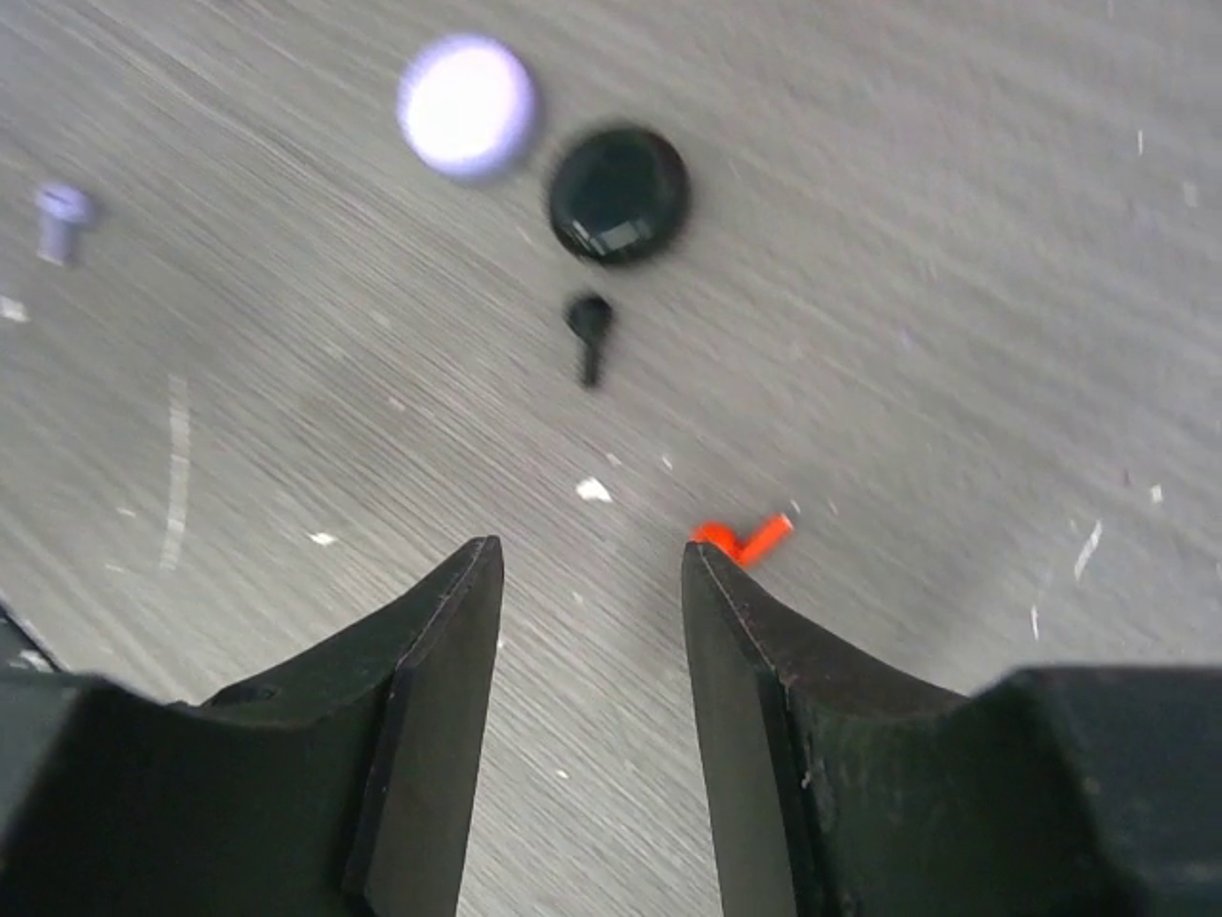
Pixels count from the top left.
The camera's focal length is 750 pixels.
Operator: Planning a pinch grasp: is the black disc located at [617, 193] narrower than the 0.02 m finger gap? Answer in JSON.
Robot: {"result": false}
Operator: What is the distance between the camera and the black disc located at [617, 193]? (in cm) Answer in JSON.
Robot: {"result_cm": 24.5}
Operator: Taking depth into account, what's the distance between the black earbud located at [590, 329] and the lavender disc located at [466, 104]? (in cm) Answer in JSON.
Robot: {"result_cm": 9.2}
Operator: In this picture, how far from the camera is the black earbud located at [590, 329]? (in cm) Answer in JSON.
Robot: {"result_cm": 25.2}
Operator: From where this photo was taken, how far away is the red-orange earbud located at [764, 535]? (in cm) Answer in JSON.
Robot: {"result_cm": 23.9}
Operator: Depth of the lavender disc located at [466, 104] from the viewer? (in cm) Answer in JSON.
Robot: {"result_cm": 26.0}
